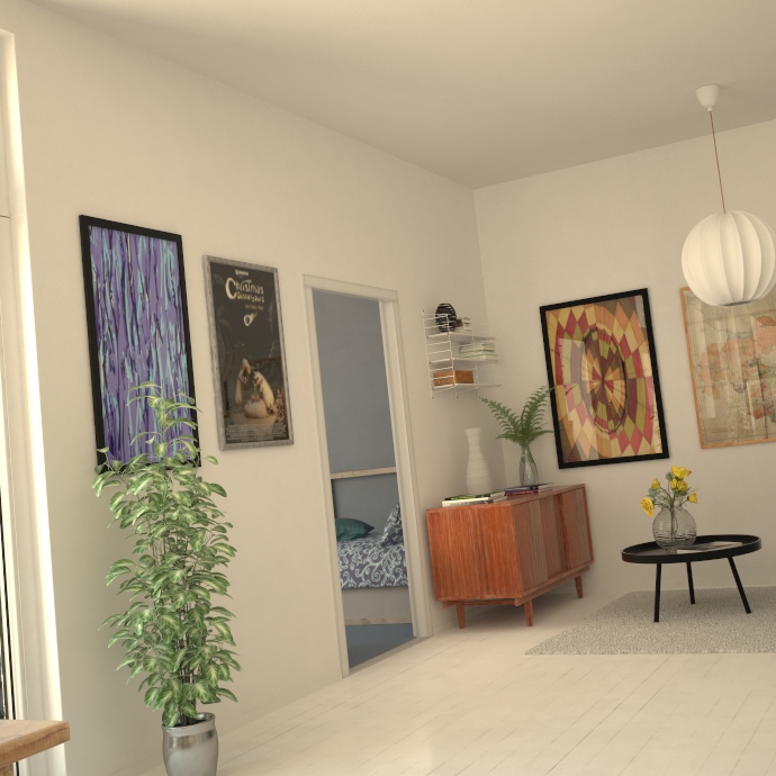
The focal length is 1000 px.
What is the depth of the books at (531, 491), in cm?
642.9
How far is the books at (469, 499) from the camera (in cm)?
588.3
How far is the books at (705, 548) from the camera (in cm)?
538.2
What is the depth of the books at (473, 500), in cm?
587.8
